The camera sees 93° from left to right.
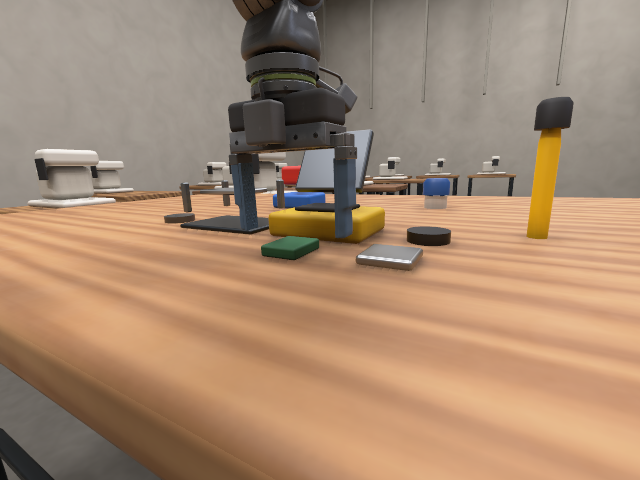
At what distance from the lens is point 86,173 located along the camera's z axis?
188.4 cm

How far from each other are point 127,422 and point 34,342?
9.7 cm

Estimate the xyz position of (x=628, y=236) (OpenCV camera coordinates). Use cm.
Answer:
(38.1, -0.4, 37.4)

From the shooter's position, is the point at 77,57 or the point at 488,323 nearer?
the point at 488,323

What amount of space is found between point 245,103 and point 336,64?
28.659 feet

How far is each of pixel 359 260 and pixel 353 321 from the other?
11.0cm

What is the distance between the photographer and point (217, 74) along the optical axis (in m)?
5.41

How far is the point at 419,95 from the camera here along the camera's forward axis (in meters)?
7.03

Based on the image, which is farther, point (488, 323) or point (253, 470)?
point (488, 323)

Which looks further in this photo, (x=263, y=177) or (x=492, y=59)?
(x=492, y=59)

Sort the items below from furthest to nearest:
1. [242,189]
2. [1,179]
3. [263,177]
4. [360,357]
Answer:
[1,179]
[263,177]
[242,189]
[360,357]

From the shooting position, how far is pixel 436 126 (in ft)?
22.95

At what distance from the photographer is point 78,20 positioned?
11.717 ft

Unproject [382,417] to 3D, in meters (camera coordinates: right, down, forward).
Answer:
(0.023, 0.066, 0.113)

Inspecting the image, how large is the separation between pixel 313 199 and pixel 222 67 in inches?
233.02

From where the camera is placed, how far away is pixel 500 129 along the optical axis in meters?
6.43

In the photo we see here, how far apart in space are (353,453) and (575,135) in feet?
25.90

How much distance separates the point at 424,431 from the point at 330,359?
5.3cm

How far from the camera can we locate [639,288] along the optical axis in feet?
0.72

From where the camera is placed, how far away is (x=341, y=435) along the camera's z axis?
0.11 metres

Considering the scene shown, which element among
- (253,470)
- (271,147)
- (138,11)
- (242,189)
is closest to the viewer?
(253,470)

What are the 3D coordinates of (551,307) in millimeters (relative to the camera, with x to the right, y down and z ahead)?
(149, 44, 195)

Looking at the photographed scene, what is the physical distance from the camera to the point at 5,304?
22.5 cm
